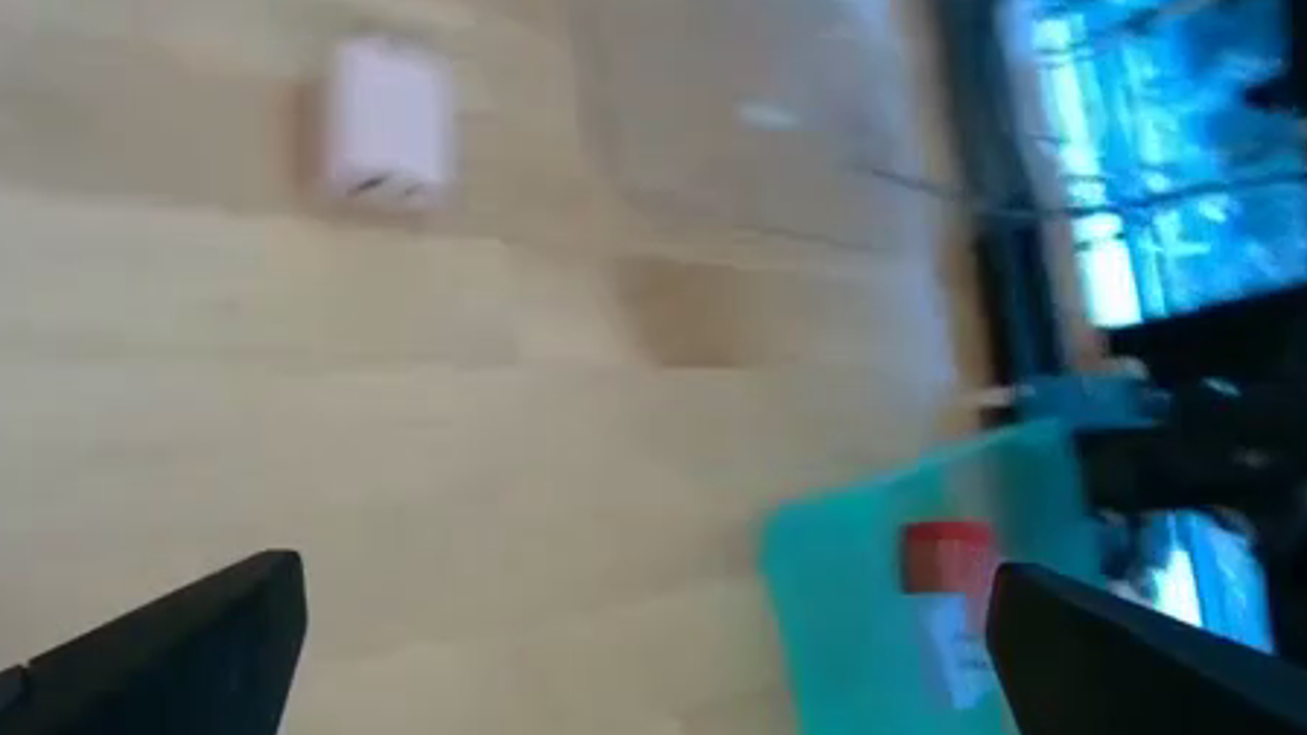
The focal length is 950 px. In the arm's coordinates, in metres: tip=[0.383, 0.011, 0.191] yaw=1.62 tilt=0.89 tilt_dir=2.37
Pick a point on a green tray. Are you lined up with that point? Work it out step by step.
Green tray: pixel (929, 686)
Spot straight below the gripper: (108, 618)
Offset right in the image ≈ 0.312 m
Offset up in the image ≈ -0.028 m
Image right, in the arm's axes = (cos(yaw), sin(yaw)) = (cos(1.62), sin(1.62)) = (-0.049, 0.999)
Image up, in the arm's axes = (-sin(yaw), cos(yaw)) = (-0.999, -0.049)
Move = offset right × image right + offset up × image up = 0.312 × (-0.049, 0.999) + (-0.028) × (-0.999, -0.049) = (0.013, 0.313) m
Goal = tip + move = (0.383, 0.011) + (0.013, 0.313) = (0.396, 0.324) m
Length of the move = √(0.013² + 0.313²) = 0.313 m
Lined up (within 0.02 m)? 0.313 ≥ 0.02, so no
